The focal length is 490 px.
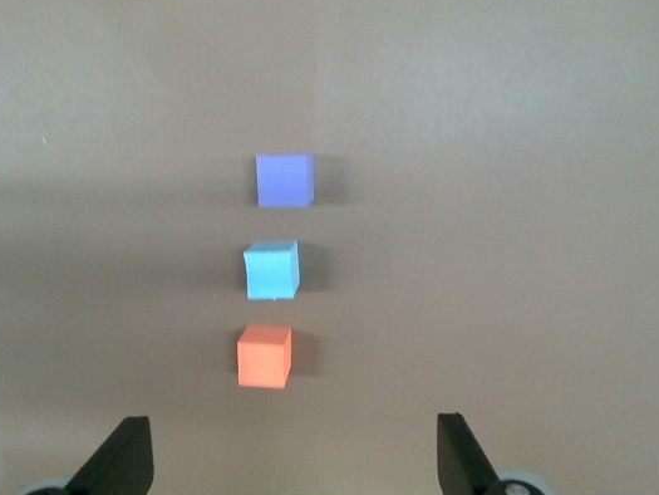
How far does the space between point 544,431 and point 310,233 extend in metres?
0.433

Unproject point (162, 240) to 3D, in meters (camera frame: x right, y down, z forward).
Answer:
(-0.232, -0.010, 0.674)

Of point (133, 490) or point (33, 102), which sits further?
point (33, 102)

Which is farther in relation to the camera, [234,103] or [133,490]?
[234,103]

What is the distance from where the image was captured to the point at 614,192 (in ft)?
1.955

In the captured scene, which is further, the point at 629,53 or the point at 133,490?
the point at 629,53

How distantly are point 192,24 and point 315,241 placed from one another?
314 mm

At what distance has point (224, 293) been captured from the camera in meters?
0.684

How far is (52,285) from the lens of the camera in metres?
0.709

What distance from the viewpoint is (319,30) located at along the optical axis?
585 mm

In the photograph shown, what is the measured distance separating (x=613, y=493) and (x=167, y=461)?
2.199ft

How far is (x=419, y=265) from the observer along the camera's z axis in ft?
2.114

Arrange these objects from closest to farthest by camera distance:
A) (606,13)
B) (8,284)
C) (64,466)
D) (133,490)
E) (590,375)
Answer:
(133,490), (606,13), (590,375), (8,284), (64,466)

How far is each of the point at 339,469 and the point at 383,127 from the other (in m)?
0.506

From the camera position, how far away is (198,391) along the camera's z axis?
728mm

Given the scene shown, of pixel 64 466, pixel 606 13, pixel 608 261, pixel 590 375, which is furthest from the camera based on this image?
pixel 64 466

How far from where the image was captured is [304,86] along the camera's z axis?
1.977 ft

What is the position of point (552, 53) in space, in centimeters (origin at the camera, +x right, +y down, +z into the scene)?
(26.1, -22.7, 56.4)

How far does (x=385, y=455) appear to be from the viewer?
2.368ft

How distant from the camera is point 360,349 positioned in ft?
2.242

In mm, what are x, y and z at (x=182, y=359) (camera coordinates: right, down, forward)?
(-218, 166, 717)

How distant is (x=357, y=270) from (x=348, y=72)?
0.833ft

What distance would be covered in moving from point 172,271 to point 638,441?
694mm
